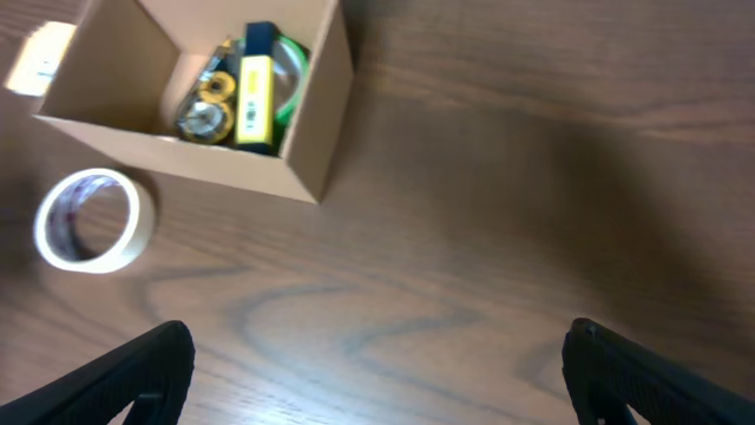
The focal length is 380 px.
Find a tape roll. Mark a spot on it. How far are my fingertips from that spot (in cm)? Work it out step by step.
Where the fingertips would meet: pixel (373, 351), depth: about 9.5 cm
Tape roll: pixel (56, 240), depth: about 33.1 cm
Ahead = object depth - fingertip depth = 33.1 - 9.5 = 23.6 cm
Right of the fingertips: about -27.7 cm
Down from the fingertips: about -0.9 cm
Straight-line distance = sqrt(ahead^2 + right^2 + down^2) = sqrt(23.6^2 + (-27.7)^2 + (-0.9)^2) = 36.4 cm
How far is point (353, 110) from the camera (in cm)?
36.0
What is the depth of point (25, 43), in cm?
41.3
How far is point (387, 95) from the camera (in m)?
0.36
